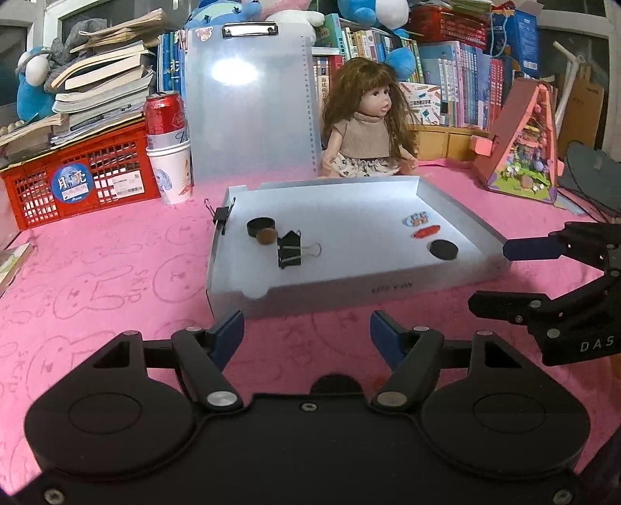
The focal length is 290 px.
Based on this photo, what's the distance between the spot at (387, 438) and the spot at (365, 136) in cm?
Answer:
It comes to 50.5 cm.
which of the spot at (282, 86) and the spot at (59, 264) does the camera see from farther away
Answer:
The spot at (282, 86) is further away.
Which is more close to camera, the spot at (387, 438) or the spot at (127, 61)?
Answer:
The nearer one is the spot at (387, 438).
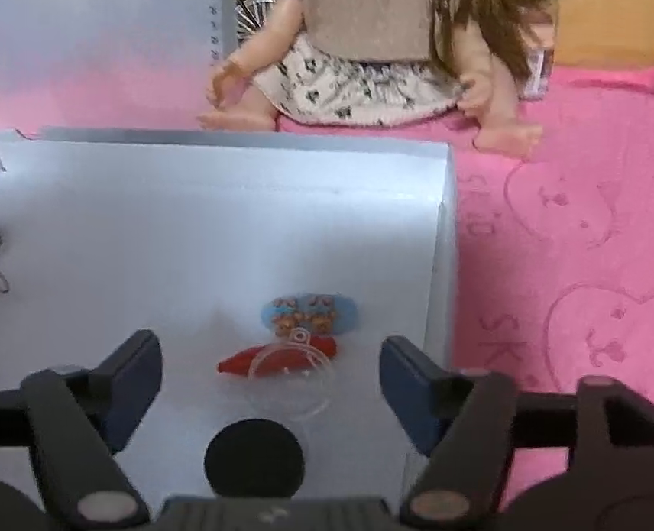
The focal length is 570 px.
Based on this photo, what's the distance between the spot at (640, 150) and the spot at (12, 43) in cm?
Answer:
It comes to 46.6 cm.
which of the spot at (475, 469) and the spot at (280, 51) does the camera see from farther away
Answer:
The spot at (280, 51) is further away.
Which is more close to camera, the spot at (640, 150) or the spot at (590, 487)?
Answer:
The nearer one is the spot at (590, 487).
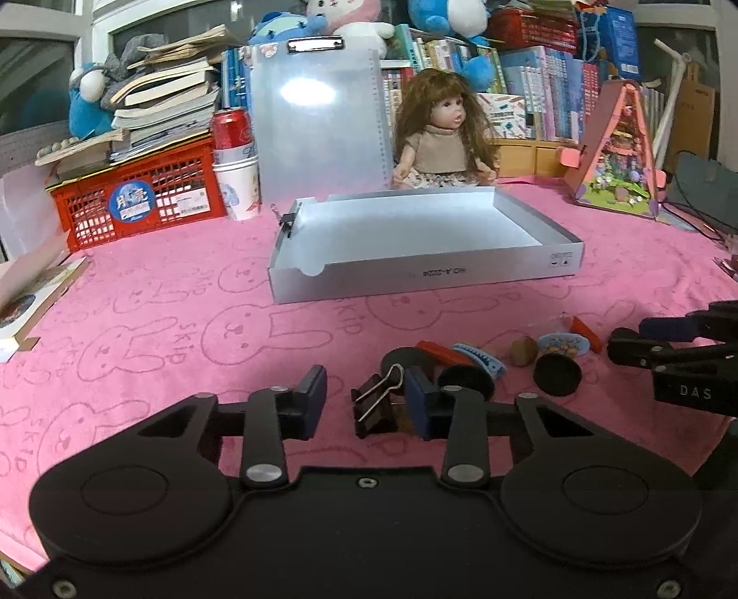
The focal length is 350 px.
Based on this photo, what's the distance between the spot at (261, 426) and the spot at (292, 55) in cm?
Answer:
It comes to 60.3 cm.
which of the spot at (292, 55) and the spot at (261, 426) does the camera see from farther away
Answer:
The spot at (292, 55) is further away.
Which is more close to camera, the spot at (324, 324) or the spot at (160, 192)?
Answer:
The nearer one is the spot at (324, 324).
